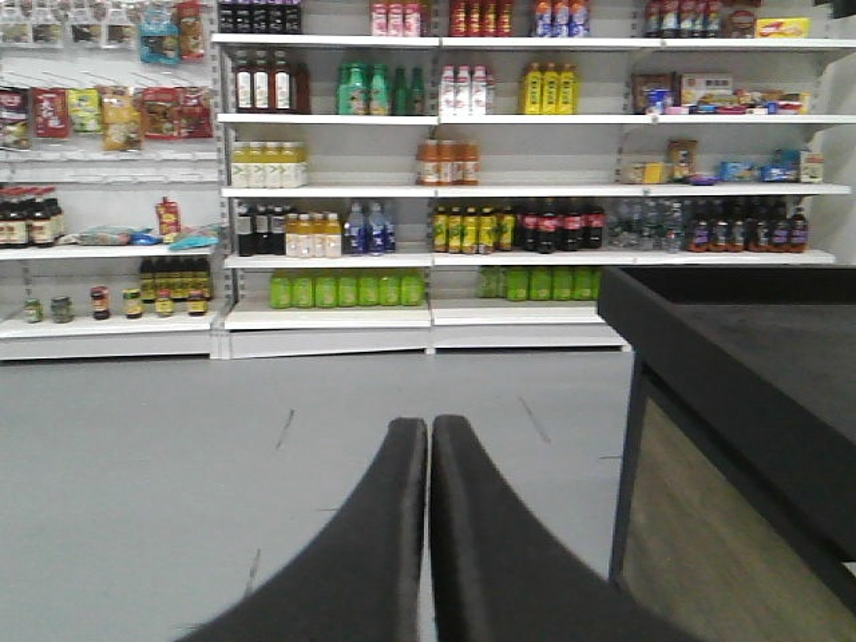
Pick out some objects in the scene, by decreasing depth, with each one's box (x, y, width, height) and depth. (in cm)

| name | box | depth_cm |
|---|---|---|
| green bottle | [551, 266, 21, 35] | 304.3 |
| white shelving unit | [213, 0, 643, 357] | 304.0 |
| green bottle | [530, 266, 22, 35] | 303.8 |
| green bottle | [506, 266, 24, 35] | 303.3 |
| green bottle | [400, 269, 25, 37] | 295.5 |
| green bottle | [379, 272, 22, 34] | 294.9 |
| green bottle | [357, 269, 23, 37] | 293.9 |
| green bottle | [337, 270, 20, 38] | 293.0 |
| green bottle | [314, 273, 23, 36] | 292.7 |
| green bottle | [269, 270, 23, 39] | 291.1 |
| green bottle | [408, 67, 17, 49] | 287.3 |
| red snack bag | [179, 87, 34, 52] | 284.5 |
| green bottle | [392, 67, 17, 49] | 283.4 |
| red snack bag | [32, 88, 39, 51] | 280.3 |
| small tin can | [123, 289, 20, 31] | 279.4 |
| small tin can | [24, 298, 20, 26] | 277.9 |
| yellow bottle | [556, 64, 20, 51] | 275.2 |
| small tin can | [51, 296, 24, 28] | 275.0 |
| yellow bottle | [542, 63, 17, 52] | 273.5 |
| yellow bottle | [520, 63, 23, 52] | 273.1 |

